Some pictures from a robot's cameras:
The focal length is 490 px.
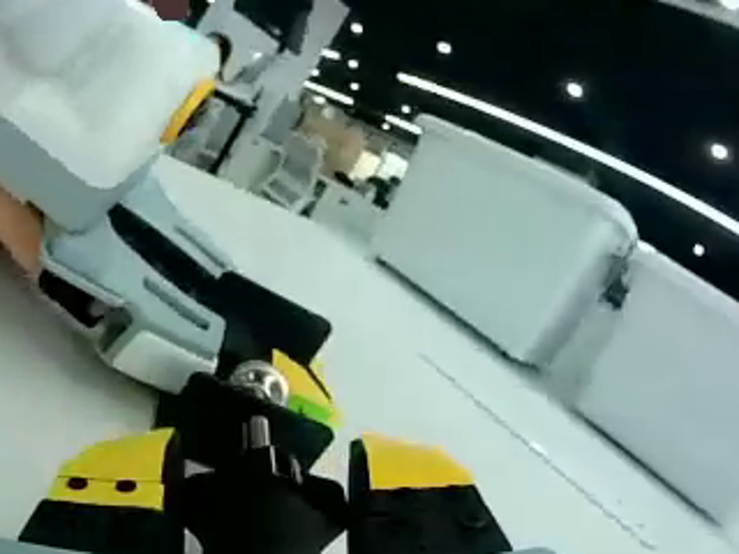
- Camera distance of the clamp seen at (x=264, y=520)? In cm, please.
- 9.7 cm
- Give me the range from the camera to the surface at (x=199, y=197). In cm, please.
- 52.2 cm
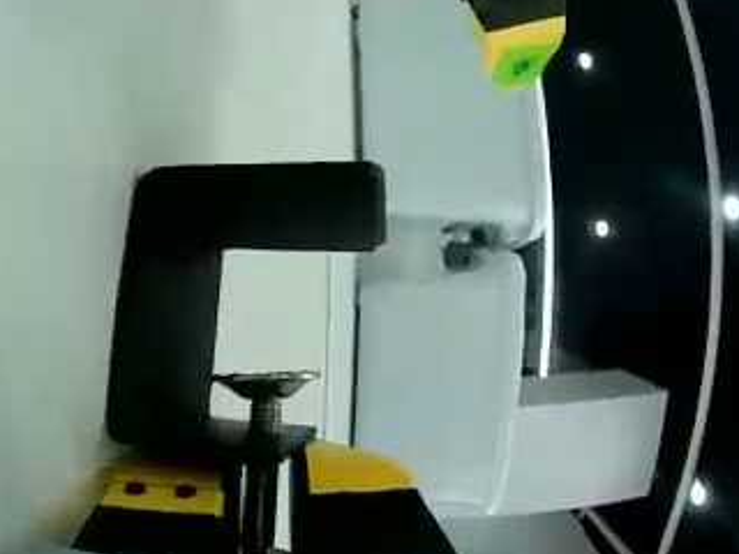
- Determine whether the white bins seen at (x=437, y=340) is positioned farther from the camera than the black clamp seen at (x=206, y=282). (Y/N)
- Y
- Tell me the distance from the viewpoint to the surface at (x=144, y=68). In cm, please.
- 9.7 cm
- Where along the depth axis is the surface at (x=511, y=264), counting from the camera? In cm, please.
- 69.3 cm
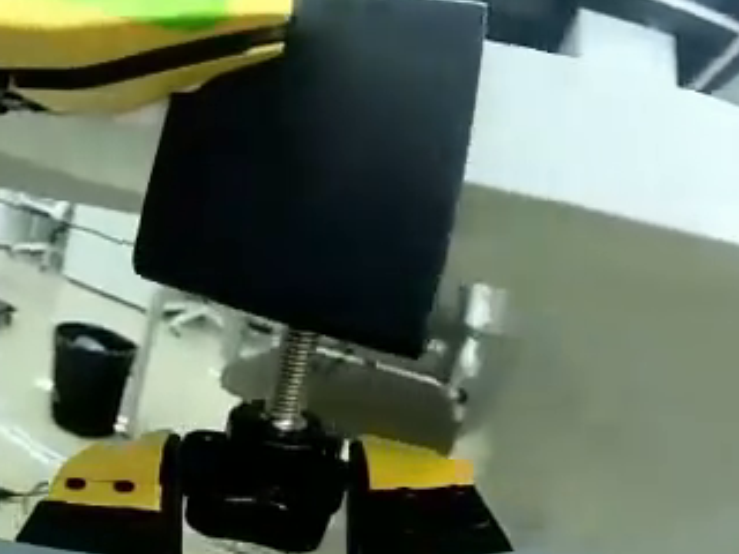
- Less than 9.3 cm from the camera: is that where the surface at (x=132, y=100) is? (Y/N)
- Y
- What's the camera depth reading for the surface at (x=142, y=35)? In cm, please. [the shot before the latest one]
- 9.4 cm
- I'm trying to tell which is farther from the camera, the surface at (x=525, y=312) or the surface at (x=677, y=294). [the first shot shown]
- The surface at (x=525, y=312)
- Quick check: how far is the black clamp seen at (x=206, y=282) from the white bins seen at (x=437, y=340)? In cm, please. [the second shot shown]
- 61.6 cm
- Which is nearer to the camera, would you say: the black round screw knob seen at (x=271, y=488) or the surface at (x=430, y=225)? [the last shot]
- The surface at (x=430, y=225)
